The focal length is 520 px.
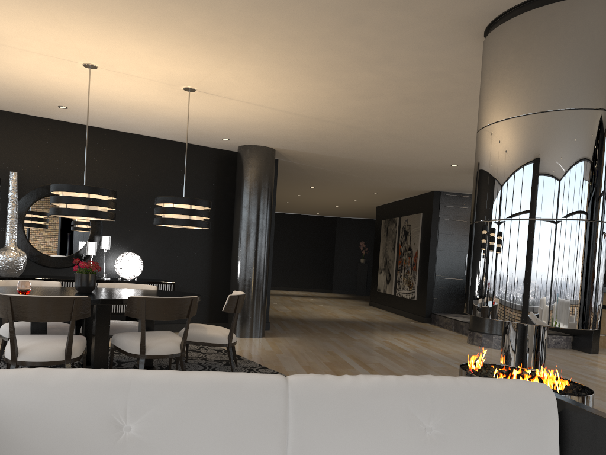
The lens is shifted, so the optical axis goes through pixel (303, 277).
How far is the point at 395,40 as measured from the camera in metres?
3.64

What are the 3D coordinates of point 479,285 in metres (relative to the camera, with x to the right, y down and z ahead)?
(1.09, 0.05, 3.24)

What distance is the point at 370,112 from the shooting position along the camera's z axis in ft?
17.7

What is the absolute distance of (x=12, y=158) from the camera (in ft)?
20.8

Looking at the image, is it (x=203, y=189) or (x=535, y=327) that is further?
(x=203, y=189)

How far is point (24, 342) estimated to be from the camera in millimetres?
3917

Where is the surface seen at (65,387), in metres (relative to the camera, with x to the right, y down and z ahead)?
(-0.70, 0.33, 1.55)

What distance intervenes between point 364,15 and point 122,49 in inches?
78.3

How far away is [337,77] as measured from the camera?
4.45 meters

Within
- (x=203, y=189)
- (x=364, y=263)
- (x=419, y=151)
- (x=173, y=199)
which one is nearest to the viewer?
(x=173, y=199)

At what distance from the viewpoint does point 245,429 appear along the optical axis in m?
1.60

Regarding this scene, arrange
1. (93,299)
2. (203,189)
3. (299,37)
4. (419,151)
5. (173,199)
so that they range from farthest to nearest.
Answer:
(203,189)
(419,151)
(173,199)
(93,299)
(299,37)

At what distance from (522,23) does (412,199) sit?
8.92 metres

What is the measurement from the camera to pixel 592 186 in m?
2.81

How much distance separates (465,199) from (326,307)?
4.23m

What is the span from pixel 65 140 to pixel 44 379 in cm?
593

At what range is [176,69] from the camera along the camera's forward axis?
4478 millimetres

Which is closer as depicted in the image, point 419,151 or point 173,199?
point 173,199

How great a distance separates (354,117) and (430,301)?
598cm

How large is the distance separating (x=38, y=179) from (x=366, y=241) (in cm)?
1338

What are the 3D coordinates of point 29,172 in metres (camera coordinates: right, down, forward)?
(-3.38, -1.30, 6.46)

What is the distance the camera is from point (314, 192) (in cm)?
1227

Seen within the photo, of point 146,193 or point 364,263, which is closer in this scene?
point 146,193
